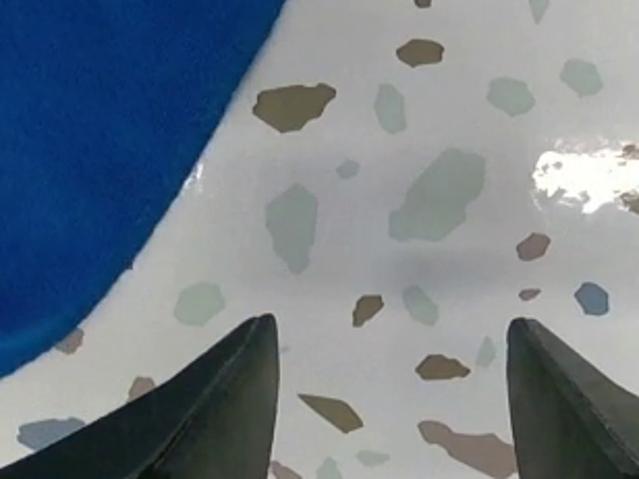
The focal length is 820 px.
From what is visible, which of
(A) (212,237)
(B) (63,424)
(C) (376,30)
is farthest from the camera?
(B) (63,424)

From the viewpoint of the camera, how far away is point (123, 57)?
7.46 inches

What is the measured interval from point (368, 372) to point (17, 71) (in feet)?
0.36

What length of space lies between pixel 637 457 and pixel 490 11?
12.1cm

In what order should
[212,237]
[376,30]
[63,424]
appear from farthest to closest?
[63,424], [212,237], [376,30]

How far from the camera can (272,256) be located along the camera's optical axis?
20.4 cm

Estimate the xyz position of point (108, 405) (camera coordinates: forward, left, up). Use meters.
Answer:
(0.225, 0.056, -0.045)

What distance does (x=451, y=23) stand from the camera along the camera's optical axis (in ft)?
0.59

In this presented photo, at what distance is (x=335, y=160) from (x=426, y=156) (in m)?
0.02

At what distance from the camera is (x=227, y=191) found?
200 mm

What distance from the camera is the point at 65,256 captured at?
0.21m

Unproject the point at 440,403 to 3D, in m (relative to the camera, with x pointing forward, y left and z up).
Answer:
(0.212, -0.032, -0.043)

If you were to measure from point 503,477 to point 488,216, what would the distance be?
0.07 m

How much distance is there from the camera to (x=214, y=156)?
7.76 inches

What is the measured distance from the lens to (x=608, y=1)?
0.17 meters

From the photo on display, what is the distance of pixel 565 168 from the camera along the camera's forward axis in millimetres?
187

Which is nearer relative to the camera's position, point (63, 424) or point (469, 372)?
point (469, 372)

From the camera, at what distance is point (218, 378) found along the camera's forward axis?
112mm

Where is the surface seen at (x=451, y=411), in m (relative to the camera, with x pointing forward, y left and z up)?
(0.213, -0.035, -0.045)

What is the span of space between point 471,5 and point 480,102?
0.02 m

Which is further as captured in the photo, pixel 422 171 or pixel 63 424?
pixel 63 424

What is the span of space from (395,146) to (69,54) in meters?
0.08
